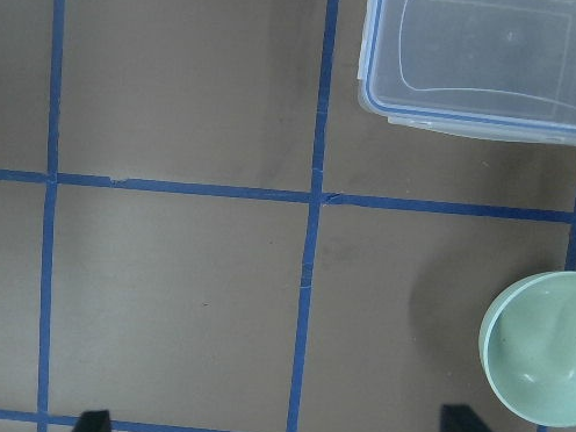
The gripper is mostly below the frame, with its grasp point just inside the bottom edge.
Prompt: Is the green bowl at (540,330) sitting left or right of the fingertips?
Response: right

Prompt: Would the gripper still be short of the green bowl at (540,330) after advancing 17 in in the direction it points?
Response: no

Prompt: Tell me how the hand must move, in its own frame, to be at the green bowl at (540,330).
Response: right 10.6 in; down 3.0 in; forward 12.9 in

